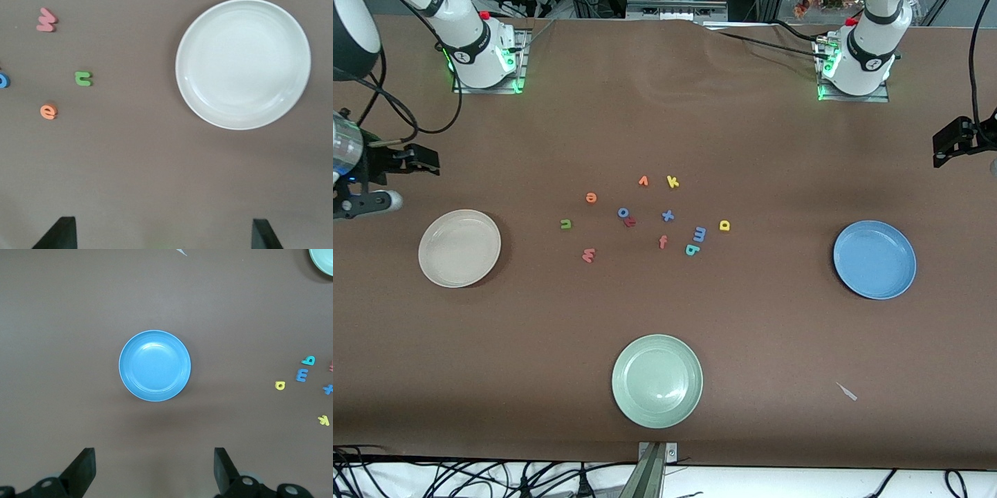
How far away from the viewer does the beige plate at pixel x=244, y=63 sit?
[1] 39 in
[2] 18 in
[2]

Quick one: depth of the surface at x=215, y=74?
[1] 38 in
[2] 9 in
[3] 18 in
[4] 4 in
[3]

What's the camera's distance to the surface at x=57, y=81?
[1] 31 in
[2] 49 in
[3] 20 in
[3]

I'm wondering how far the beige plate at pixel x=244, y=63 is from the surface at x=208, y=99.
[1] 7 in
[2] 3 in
[2]

